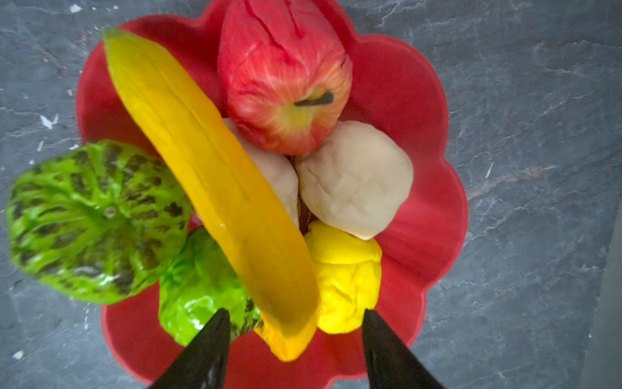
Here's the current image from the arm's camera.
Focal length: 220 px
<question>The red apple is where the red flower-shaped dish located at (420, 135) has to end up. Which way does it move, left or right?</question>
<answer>left</answer>
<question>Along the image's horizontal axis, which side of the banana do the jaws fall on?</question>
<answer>right</answer>
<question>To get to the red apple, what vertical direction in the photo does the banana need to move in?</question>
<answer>up</answer>
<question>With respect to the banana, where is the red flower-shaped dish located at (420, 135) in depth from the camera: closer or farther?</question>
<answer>farther</answer>
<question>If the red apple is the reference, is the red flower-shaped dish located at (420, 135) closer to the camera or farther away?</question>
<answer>farther</answer>
